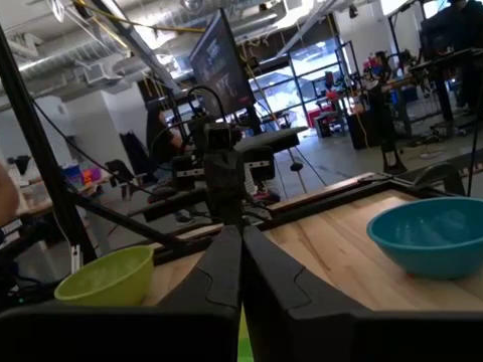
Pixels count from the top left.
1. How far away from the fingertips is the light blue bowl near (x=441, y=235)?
About 44.9 cm straight-line.
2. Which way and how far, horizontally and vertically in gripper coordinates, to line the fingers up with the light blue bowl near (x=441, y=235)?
Shift 30.4 cm right and 16.4 cm down.
